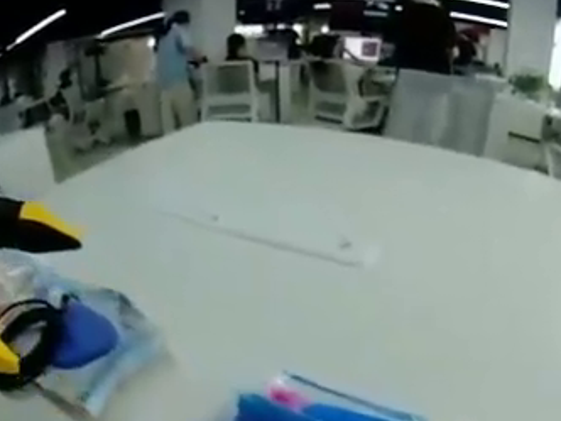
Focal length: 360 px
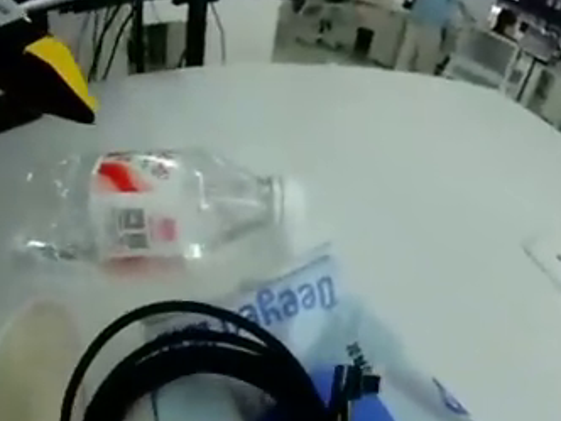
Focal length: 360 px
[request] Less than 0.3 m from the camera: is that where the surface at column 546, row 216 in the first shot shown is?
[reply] no
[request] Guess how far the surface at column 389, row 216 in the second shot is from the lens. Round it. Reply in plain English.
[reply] The depth at the surface at column 389, row 216 in the second shot is 0.3 m.
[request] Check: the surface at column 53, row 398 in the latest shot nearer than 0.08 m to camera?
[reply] no
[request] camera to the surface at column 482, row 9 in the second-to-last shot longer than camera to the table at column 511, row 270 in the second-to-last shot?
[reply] yes
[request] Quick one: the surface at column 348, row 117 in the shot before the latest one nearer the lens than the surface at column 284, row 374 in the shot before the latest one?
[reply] no
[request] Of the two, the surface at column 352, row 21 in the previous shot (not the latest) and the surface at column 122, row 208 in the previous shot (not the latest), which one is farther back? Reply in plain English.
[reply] Given the surface at column 352, row 21 in the previous shot (not the latest) and the surface at column 122, row 208 in the previous shot (not the latest), the farther one from the lens is the surface at column 352, row 21 in the previous shot (not the latest).
